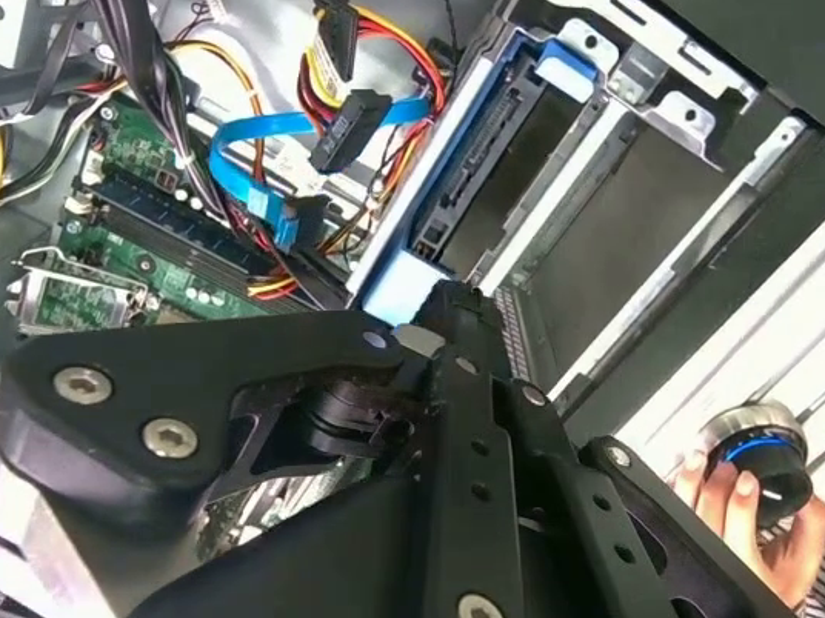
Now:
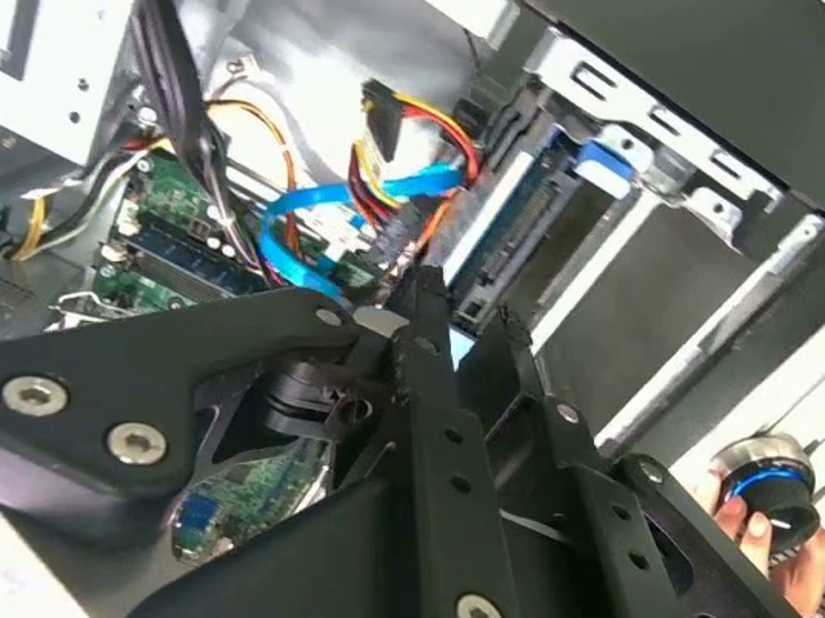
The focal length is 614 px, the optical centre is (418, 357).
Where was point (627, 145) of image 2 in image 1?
[590, 42]
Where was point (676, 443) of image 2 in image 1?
[652, 375]
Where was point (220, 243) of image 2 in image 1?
[188, 196]
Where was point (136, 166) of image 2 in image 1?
[98, 113]
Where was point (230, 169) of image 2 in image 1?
[194, 116]
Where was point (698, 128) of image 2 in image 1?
[665, 15]
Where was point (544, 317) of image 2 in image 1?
[508, 244]
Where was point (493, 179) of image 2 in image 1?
[455, 96]
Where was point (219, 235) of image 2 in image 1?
[186, 188]
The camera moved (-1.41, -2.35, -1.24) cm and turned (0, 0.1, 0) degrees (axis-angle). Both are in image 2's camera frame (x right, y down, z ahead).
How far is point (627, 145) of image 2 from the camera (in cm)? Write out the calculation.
Same point in image 1: (590, 42)
Lens distortion: small
Without the rotation = (590, 42) rotated by (0, -0.1, 0) degrees = (589, 42)
Parallax in y = 42 - 145 = -103 px
Pixels from centre = 42 - 357 = -315 px
Depth = (focal length × move down - pixels from centre × move ahead) / parallax = (614 × (-2.35) - (-315) × (-1.24)) / (-103) = (-1442.9 - 390.6) / (-103) = -1833.5 / (-103) = 17.8 cm
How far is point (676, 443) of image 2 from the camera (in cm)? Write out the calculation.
Same point in image 1: (652, 375)
Lens distortion: small
Without the rotation = (652, 375) rotated by (0, -0.1, 0) degrees = (651, 375)
Parallax in y = 375 - 443 = -68 px
Pixels from centre = 375 - 357 = 18 px
Depth = (focal length × move down - pixels from centre × move ahead) / parallax = (614 × (-2.35) - 18 × (-1.24)) / (-68) = (-1442.9 - (-22.32)) / (-68) = -1420.58 / (-68) = 20.9 cm
